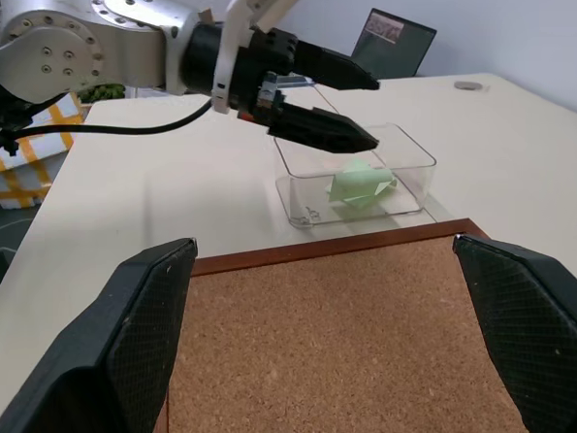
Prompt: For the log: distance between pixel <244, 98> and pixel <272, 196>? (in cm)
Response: Approx. 16.8 cm.

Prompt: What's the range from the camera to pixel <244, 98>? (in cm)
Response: Approx. 25.4 cm.

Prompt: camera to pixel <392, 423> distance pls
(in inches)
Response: Approx. 8.1 in.

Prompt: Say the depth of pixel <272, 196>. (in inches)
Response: Approx. 16.2 in.

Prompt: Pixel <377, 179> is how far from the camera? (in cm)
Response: Approx. 39.0 cm.

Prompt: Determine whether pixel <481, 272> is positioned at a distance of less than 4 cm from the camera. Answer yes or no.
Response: No.

